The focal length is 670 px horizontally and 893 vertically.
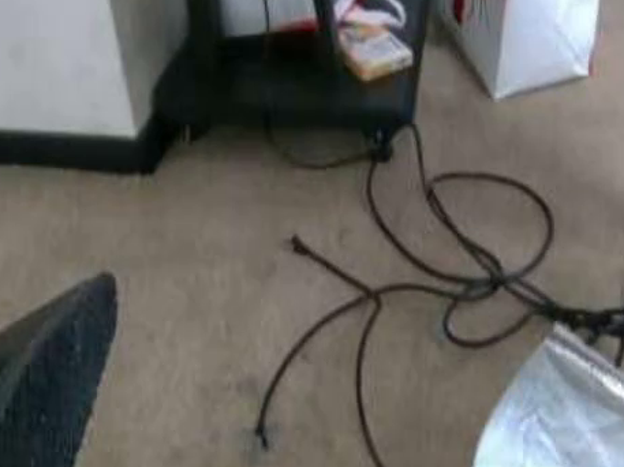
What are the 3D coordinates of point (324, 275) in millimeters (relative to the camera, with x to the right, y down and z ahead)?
(18, 42, 878)

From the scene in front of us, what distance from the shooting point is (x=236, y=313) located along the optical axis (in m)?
0.840

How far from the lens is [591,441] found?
0.339 m

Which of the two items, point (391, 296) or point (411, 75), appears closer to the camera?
point (391, 296)

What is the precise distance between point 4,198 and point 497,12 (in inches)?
32.29

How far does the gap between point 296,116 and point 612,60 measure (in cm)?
62.1

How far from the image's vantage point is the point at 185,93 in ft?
3.509

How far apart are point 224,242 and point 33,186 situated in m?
0.349

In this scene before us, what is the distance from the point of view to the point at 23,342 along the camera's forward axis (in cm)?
9.4

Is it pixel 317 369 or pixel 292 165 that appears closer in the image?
pixel 317 369

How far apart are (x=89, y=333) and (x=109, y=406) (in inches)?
27.26

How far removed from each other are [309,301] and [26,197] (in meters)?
0.493

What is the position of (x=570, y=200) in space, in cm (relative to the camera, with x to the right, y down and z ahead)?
(37.6, -3.6, 95.1)

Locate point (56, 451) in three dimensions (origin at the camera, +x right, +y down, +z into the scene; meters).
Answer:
(-0.037, 0.024, 0.096)

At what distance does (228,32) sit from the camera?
110.3cm

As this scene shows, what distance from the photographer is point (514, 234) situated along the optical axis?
0.911 m

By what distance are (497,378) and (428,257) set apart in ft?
0.592

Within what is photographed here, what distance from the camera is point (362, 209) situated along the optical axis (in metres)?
0.961

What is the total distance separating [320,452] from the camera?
694 mm

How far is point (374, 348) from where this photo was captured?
78.5 cm
